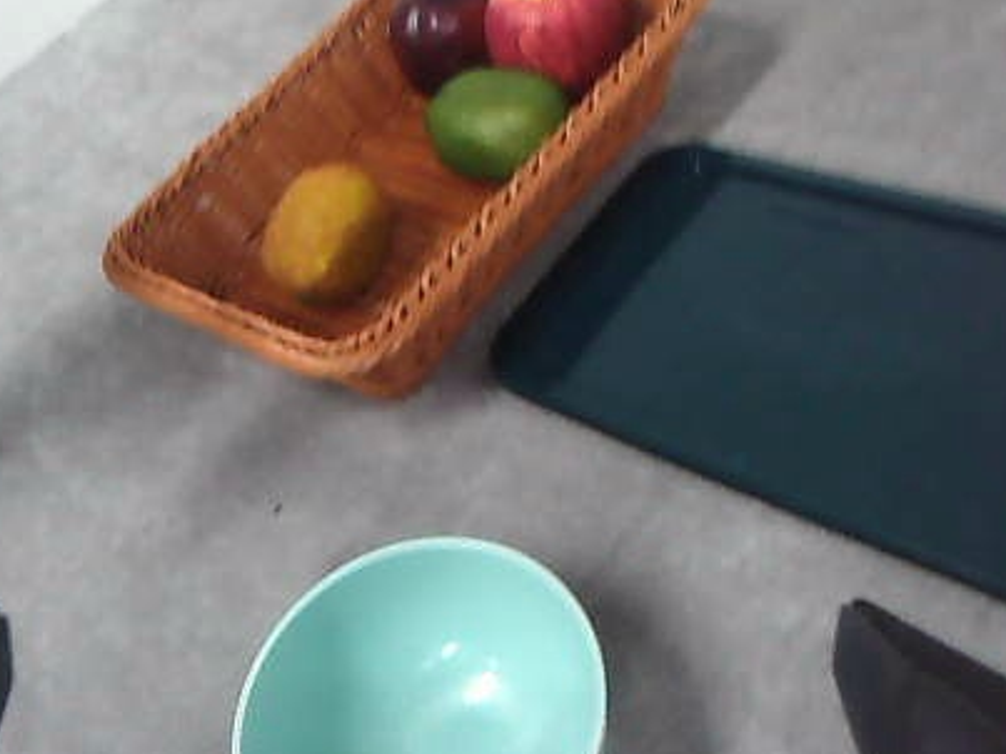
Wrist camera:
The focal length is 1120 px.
In a left-to-right scan of the image, is the plate near (x=849, y=375) met before or after the midpoint?
after
If the yellow-brown fruit were knocked straight sideways toward the farther of the photo's left and right edges, which edge would it head for, right or left?
right
To put a marker next to the yellow-brown fruit on the side nearest the green fruit near (x=495, y=123), should it go on the left or right of the yellow-brown fruit in the photo?
right
